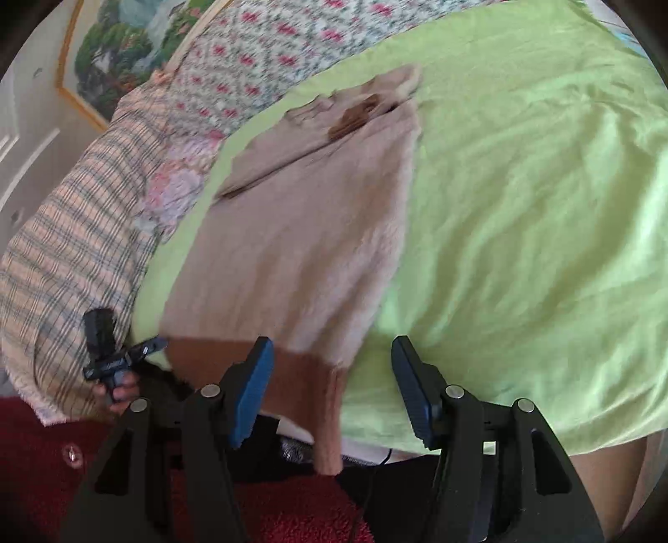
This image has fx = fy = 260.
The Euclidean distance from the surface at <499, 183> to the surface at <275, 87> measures 72.1 cm.
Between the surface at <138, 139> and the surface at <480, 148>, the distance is 103.9 cm.
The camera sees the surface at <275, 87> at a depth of 59.2 cm.
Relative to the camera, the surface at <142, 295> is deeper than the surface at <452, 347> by 52.2 cm.
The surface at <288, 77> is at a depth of 55.2 cm.
